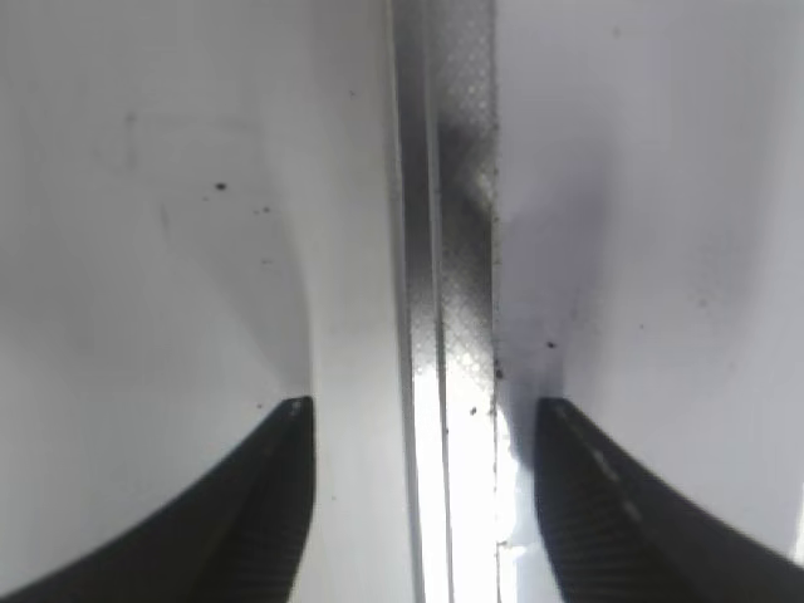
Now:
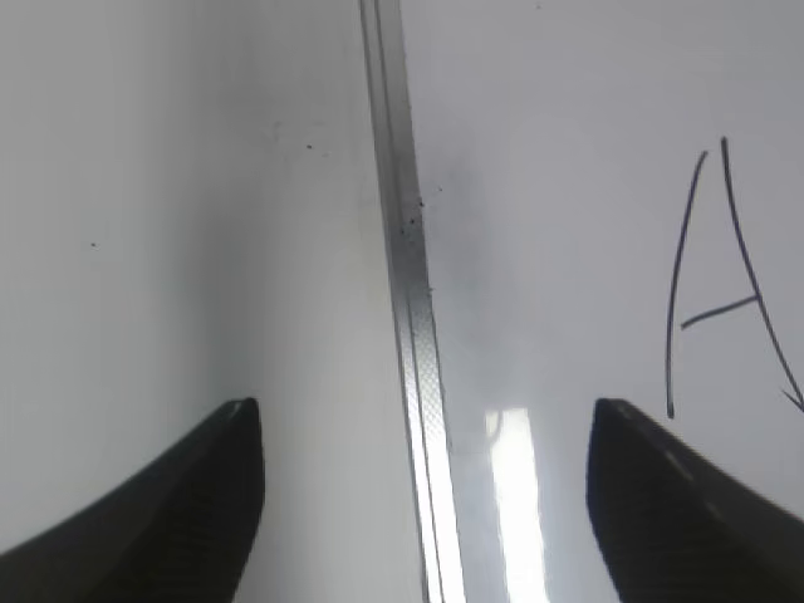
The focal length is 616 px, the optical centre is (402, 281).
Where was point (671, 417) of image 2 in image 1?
out of view
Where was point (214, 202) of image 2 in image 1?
[9, 308]
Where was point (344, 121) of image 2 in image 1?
[322, 135]
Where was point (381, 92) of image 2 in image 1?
[421, 65]
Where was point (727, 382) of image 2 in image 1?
out of view
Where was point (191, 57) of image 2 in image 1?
out of view
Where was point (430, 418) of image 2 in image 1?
out of view
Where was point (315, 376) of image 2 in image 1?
out of view
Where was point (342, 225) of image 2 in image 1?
[311, 372]
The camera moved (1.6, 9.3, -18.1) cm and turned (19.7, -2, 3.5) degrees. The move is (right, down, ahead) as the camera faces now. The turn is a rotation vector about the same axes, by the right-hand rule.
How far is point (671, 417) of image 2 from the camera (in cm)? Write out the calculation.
Same point in image 1: out of view, so can't triangulate
Depth ≈ 29.5 cm
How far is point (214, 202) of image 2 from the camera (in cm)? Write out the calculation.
Same point in image 1: (9, 308)
Lens distortion: small
Without the rotation = (9, 308) rotated by (-19.7, 2, -3.5) degrees = (16, 555)
Shift in y = 555 − 202 = 353 px
Pixels from centre = 555 − 281 = 274 px
Depth = (focal length × move down − pixels from centre × move ahead) ÷ shift = (616 × 9.3 − 274 × (-18.1)) ÷ 353 = (5728.8 − (-4959.4)) ÷ 353 = 10688.2 ÷ 353 = 30.3 cm
